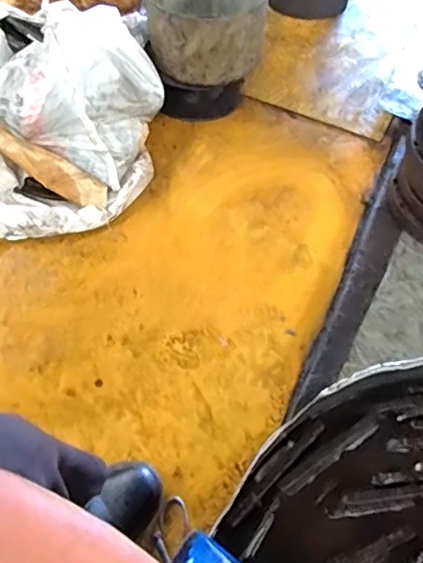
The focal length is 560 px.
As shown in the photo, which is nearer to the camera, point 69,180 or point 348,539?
point 348,539

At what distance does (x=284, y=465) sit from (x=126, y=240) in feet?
2.273

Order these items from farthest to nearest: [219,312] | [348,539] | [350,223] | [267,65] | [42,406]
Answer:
[267,65]
[350,223]
[219,312]
[42,406]
[348,539]

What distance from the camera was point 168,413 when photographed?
970 millimetres

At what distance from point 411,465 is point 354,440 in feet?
0.197

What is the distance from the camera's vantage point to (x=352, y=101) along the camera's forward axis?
1.405 metres

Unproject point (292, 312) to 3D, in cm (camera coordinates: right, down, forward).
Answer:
(15.6, 5.8, 109.2)

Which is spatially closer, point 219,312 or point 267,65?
point 219,312

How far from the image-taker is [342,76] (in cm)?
146.2

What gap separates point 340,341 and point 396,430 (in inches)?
17.32

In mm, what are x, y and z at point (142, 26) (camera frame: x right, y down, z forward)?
(-168, -616, 1306)

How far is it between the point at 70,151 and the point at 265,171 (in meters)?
0.440

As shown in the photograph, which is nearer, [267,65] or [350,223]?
[350,223]

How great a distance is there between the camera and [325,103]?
1399 millimetres

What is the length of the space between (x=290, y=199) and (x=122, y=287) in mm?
422

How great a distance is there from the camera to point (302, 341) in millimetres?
1069

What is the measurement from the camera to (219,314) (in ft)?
3.515

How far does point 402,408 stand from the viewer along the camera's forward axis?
60.4 centimetres

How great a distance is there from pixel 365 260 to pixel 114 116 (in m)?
0.603

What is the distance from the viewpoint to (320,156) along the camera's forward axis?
1314 mm

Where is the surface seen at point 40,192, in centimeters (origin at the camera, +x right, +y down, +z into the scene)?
(-35.6, -18.7, 116.1)

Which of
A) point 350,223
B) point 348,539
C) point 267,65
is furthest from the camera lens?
point 267,65

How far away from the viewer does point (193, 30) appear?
1148mm
